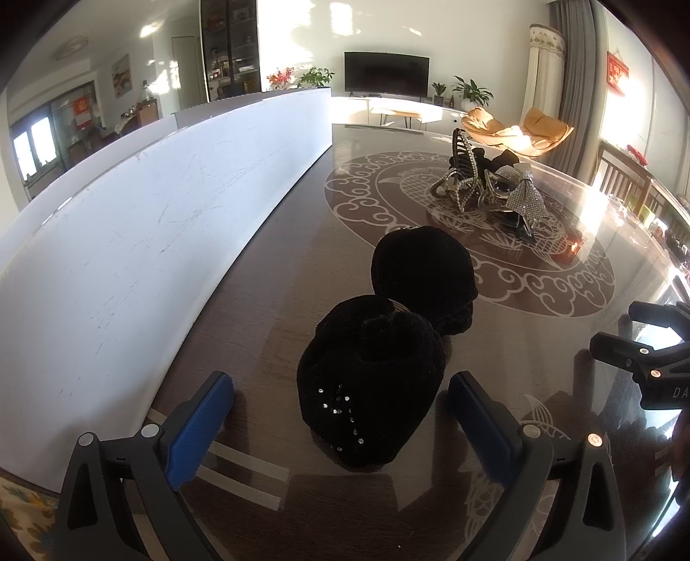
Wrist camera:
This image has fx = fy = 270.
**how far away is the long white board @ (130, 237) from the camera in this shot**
I'd estimate 8.4cm.

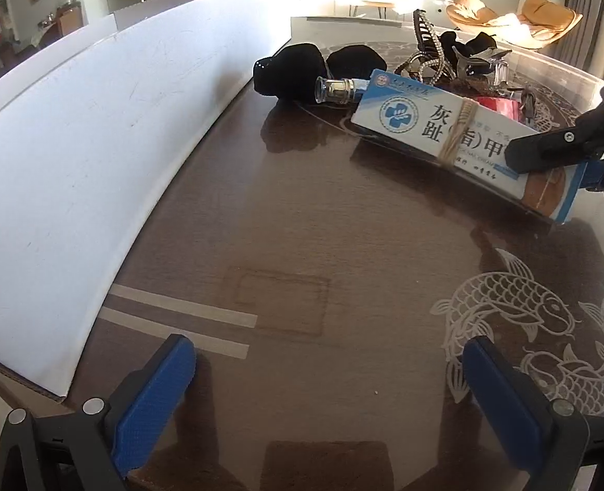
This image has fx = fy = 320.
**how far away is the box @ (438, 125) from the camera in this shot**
I'd estimate 15.9cm.

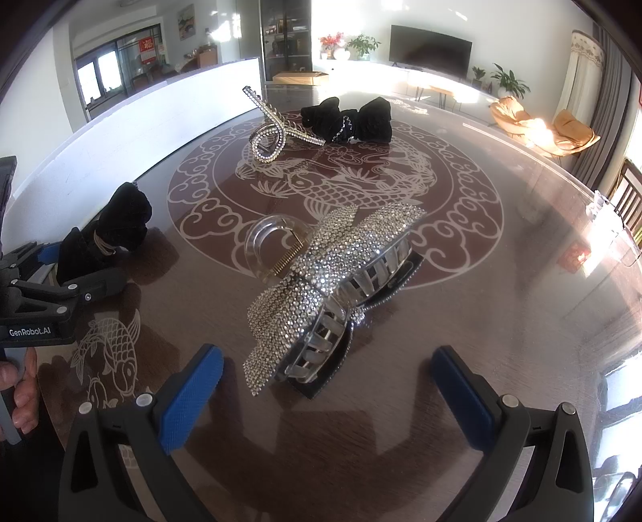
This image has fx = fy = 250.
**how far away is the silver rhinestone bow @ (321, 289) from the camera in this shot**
I'd estimate 8.5cm.

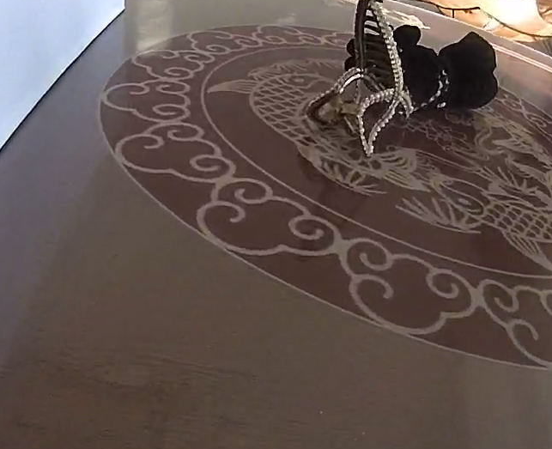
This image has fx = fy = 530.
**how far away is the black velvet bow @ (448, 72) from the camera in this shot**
I'd estimate 31.6cm.

